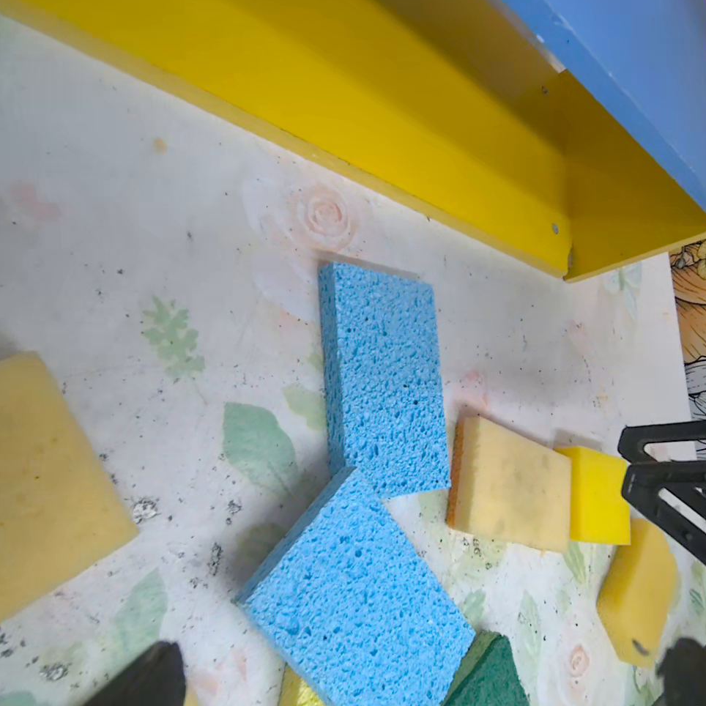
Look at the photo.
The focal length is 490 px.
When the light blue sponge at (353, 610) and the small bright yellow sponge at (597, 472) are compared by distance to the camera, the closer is the light blue sponge.
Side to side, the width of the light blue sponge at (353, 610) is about 7.9 cm.
